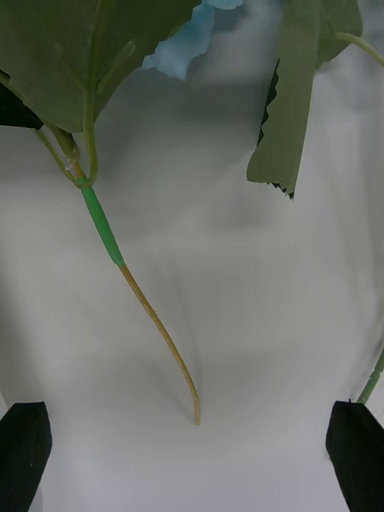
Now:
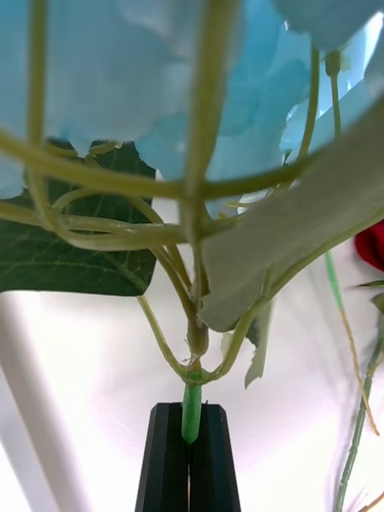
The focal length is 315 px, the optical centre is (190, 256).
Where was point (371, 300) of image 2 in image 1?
out of view
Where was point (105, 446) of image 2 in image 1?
[72, 328]
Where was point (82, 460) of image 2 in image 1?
[40, 341]
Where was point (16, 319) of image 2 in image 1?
out of view
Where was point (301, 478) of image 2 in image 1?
[307, 403]
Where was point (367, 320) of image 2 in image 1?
out of view
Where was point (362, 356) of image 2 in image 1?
out of view
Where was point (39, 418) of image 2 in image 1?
out of view
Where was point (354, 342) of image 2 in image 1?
out of view
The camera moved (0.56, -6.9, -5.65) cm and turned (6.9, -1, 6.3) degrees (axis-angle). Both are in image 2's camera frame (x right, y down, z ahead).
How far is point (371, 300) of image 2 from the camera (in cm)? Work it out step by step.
Match in image 1: out of view, so can't triangulate
Estimated depth ~ 24.9 cm
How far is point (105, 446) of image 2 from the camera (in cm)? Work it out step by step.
Match in image 1: (72, 328)
Lens distortion: small
Without the rotation = (72, 328) rotated by (-6.9, 1, -6.3) degrees = (85, 381)
Parallax in y = 381 - 446 = -65 px
Pixels from centre = 381 - 256 = 125 px
Depth = (focal length * move down - pixels from centre * move ahead) / parallax = (315 * (-6.9) - 125 * (-5.65)) / (-65) = (-2173.5 - (-706.25)) / (-65) = -1467.25 / (-65) = 22.6 cm
